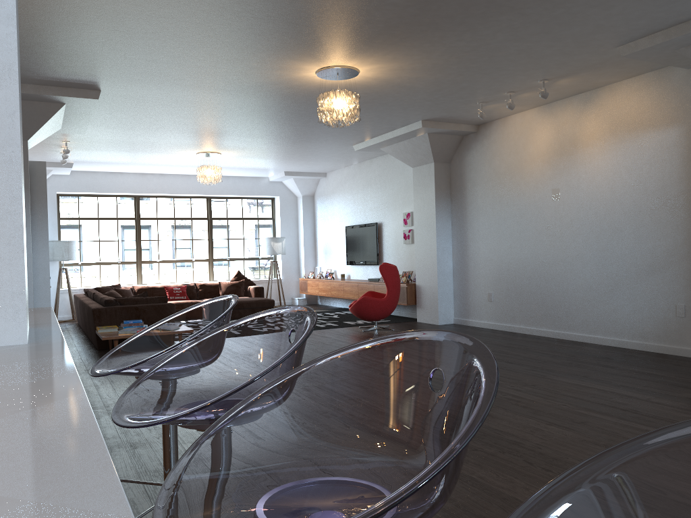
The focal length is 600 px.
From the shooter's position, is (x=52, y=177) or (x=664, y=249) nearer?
(x=664, y=249)

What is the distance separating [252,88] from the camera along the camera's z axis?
21.4ft

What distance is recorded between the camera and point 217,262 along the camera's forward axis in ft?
45.0

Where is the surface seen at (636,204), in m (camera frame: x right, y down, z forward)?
(3.19, -0.60, 6.56)

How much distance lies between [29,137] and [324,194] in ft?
24.6

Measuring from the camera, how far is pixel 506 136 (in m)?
8.32

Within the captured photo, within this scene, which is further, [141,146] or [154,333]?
[141,146]

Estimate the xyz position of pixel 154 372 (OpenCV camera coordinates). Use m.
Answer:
(-0.50, 0.30, 1.58)

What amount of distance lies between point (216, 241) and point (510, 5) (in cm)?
1017

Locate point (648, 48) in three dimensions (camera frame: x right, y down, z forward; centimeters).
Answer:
(271, -188, 534)

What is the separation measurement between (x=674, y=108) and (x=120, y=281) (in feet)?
35.1

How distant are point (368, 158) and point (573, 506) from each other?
11197 mm

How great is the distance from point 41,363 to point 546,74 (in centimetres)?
596

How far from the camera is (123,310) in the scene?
7.88m

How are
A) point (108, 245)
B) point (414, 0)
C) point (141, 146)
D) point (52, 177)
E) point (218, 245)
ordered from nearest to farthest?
point (414, 0) → point (141, 146) → point (52, 177) → point (108, 245) → point (218, 245)

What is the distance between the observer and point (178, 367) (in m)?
1.62

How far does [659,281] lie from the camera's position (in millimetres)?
6343

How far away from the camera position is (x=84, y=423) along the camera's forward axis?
41.9 inches

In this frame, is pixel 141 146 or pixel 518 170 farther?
pixel 141 146

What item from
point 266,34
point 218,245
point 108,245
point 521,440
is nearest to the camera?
point 521,440

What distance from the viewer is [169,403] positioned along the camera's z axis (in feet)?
4.86

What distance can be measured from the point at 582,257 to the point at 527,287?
1.01 m

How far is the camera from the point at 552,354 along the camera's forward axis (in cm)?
647
